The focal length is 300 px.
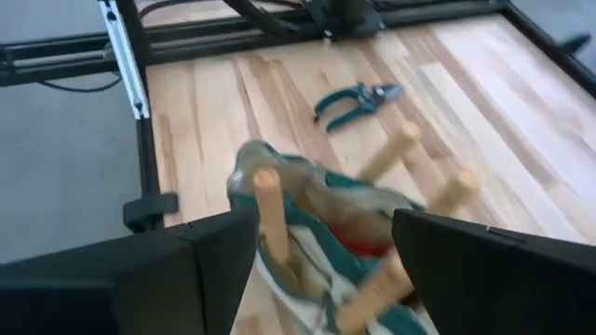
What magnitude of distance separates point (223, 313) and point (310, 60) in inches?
19.43

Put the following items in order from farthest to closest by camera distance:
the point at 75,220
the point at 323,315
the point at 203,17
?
the point at 75,220 > the point at 203,17 > the point at 323,315

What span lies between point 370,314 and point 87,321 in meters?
0.17

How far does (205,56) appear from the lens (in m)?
0.50

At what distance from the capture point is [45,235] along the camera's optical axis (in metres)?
1.15

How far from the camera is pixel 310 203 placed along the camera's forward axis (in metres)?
0.27

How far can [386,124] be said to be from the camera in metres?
0.46

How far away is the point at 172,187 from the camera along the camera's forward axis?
37.3 cm

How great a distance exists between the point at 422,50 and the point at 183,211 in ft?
1.63

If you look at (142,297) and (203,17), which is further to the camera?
(203,17)

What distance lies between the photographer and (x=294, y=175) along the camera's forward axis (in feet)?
0.82

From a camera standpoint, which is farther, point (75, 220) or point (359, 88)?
point (75, 220)

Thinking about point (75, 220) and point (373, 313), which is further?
point (75, 220)

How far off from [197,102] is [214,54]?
0.355 feet

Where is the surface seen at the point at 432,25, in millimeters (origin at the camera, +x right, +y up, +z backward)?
(269, 288, -600)

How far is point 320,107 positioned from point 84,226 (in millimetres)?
1191

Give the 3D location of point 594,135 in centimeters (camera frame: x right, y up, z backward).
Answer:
(47.4, 5.3, -47.7)

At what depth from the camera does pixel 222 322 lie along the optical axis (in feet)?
0.26

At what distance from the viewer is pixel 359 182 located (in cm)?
25.3

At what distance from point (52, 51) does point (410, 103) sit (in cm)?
56.6

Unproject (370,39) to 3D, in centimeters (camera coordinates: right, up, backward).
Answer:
(13.4, 24.2, -56.1)

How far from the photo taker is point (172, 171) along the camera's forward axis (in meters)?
0.38

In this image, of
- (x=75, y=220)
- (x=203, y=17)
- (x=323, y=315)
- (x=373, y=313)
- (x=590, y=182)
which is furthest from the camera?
(x=75, y=220)
